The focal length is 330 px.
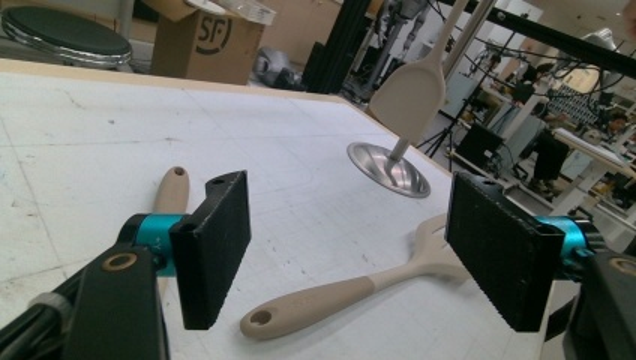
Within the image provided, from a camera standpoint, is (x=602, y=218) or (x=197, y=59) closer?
(x=197, y=59)

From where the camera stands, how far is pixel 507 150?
2919 millimetres

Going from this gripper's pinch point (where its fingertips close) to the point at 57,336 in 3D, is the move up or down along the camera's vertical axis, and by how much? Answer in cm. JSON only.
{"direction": "down", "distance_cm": 2.1}

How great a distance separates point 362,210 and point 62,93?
13.27 inches

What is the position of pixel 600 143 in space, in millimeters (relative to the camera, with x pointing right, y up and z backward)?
(2368, 291, -2684)

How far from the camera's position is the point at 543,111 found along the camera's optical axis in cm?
295.7

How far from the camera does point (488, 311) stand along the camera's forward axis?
1.042ft

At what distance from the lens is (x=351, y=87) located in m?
3.530

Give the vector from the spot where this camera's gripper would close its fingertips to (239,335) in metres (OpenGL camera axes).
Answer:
(-0.057, -0.088, -0.082)

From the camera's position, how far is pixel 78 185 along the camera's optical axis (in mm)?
237

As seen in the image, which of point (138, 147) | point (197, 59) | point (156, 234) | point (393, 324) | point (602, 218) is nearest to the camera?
point (156, 234)

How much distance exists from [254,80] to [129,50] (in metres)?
1.416

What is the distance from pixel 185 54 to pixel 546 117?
10.186ft

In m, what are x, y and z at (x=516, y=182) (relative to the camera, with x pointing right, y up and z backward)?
(1.881, -0.038, -3.034)

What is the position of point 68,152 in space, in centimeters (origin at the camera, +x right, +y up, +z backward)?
(-20.1, 2.1, -26.0)

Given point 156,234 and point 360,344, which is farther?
point 360,344

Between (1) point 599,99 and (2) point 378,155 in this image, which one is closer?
(2) point 378,155

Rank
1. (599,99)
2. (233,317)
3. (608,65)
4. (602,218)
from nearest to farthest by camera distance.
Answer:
(233,317) < (608,65) < (599,99) < (602,218)

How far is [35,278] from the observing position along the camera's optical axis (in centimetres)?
17.3

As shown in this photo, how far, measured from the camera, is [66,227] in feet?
0.674

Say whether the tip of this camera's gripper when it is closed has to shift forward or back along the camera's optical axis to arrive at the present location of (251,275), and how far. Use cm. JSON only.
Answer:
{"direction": "forward", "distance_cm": 12.3}

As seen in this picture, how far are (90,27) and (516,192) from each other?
3290 mm

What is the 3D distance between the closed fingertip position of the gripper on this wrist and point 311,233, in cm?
19.9

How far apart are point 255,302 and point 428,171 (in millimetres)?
473

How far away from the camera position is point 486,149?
282.2cm

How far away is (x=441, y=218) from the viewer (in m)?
0.377

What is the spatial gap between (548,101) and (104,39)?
3.374 metres
